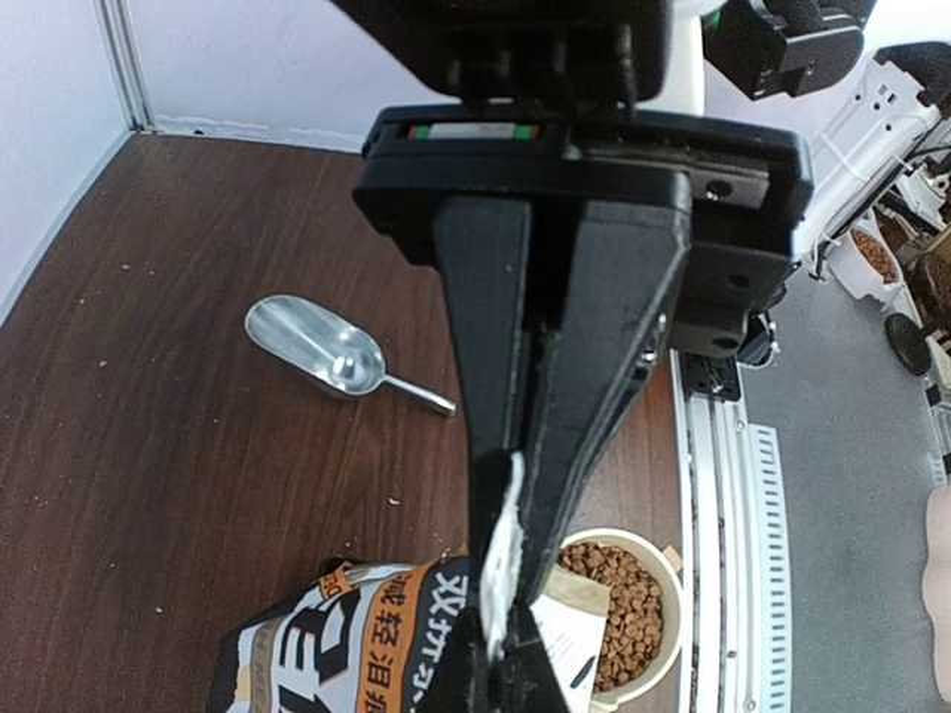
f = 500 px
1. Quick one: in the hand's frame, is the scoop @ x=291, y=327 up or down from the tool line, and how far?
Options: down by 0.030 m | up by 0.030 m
down by 0.030 m
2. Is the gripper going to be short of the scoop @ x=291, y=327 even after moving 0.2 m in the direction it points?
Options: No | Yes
Yes
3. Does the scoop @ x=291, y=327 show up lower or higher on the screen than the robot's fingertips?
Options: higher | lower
higher
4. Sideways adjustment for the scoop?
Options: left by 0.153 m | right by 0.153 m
left by 0.153 m
